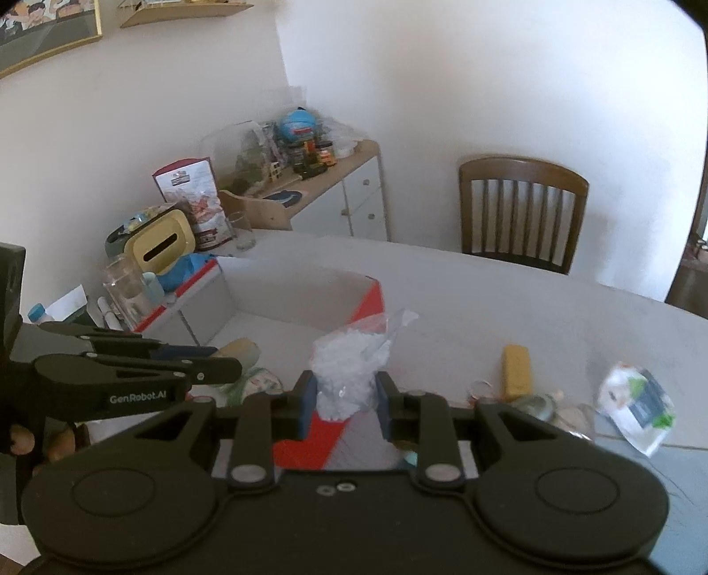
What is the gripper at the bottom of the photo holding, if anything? A crumpled clear plastic bag
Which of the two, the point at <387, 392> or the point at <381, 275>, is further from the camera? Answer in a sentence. Between the point at <387, 392> and the point at <381, 275>, the greater distance from the camera belongs to the point at <381, 275>.
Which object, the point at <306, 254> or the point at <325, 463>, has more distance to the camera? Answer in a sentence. Of the point at <306, 254> and the point at <325, 463>, the one farther from the camera is the point at <306, 254>.
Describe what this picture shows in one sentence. A black gripper works over a cluttered white table with an open red and white box, while a second gripper labelled GenRobot.AI reaches in from the left and a chair stands against the far wall.
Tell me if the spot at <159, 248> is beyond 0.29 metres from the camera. Yes.
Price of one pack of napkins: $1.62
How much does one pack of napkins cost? $1.62
